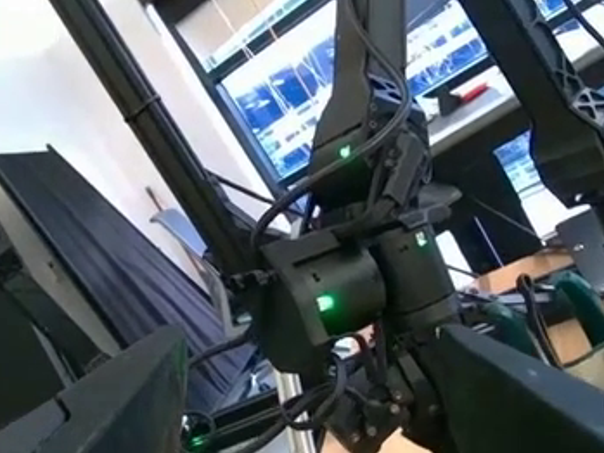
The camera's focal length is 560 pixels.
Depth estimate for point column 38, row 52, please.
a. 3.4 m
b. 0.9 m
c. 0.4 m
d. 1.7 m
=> a.
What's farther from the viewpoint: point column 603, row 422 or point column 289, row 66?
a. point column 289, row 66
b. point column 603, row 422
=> a.
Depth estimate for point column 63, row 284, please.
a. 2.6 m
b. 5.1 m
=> a.
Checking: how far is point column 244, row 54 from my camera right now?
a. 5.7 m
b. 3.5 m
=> b.
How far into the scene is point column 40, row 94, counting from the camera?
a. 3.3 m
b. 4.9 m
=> a.
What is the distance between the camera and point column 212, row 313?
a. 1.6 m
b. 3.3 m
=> b.
